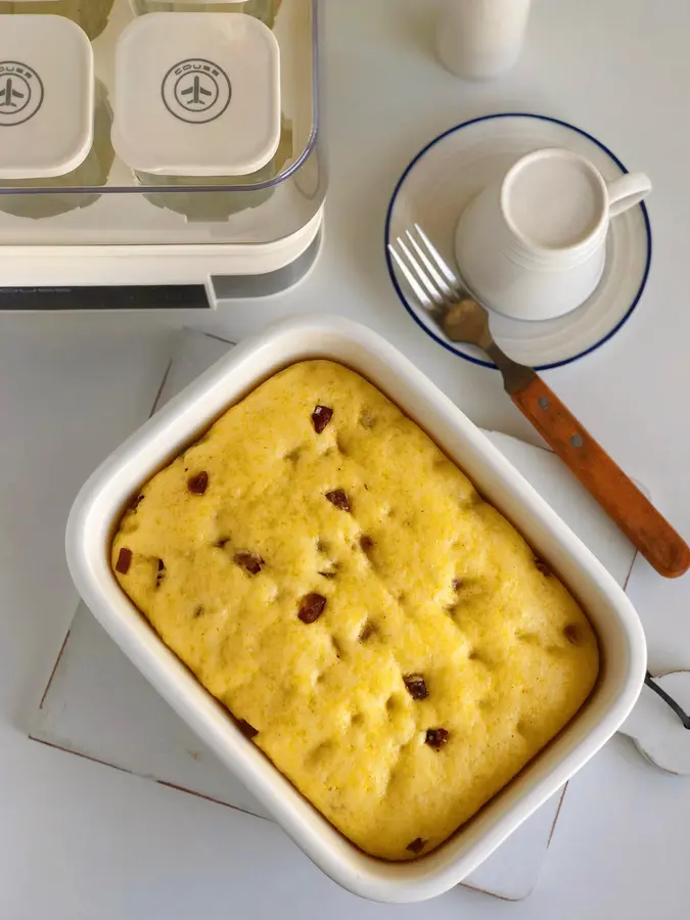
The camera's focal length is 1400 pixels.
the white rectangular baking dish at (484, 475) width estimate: 0.167 m
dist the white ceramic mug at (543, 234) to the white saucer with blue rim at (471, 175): 0.079 m
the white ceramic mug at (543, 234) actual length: 0.094 m
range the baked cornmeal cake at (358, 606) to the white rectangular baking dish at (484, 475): 0.076 m
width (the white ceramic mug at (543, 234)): 0.066 m
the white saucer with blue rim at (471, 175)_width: 0.126 m
